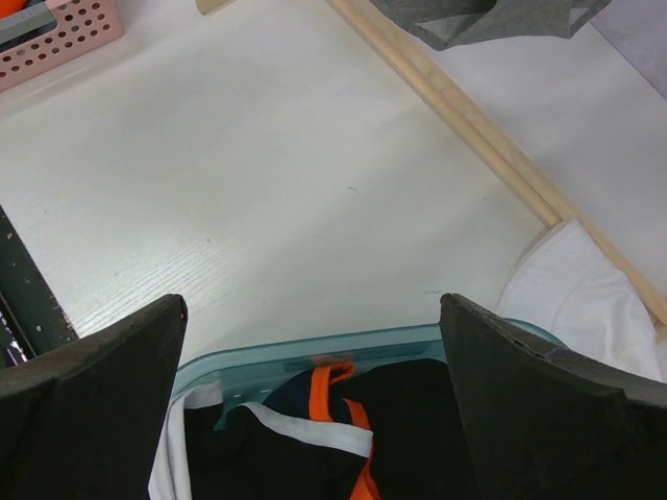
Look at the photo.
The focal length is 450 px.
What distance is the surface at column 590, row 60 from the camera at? 56.7cm
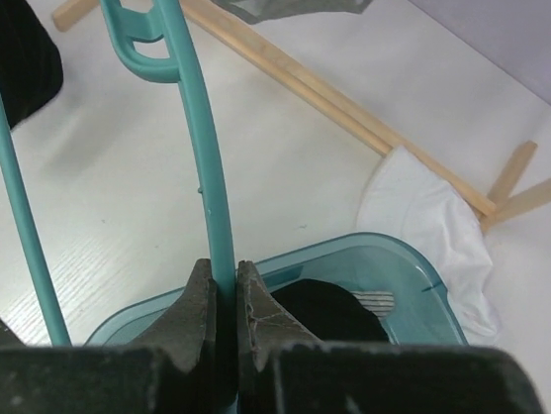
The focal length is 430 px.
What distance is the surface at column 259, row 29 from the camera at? 61.3cm
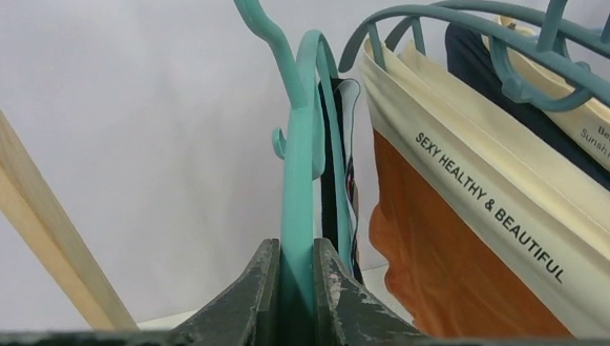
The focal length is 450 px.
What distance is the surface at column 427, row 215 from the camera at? 33.9cm
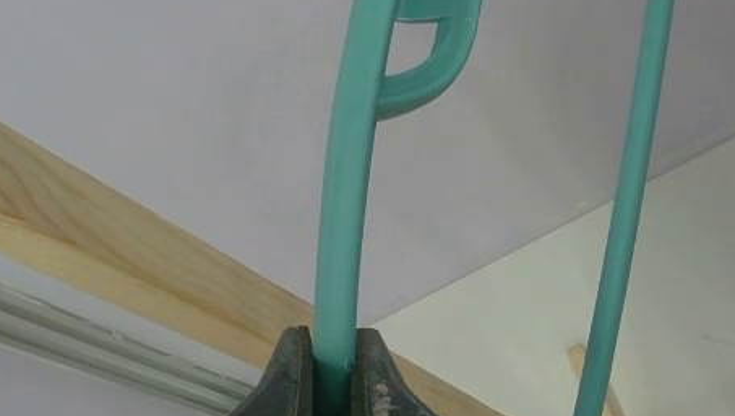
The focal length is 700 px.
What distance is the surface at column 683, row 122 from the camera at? 56.2cm
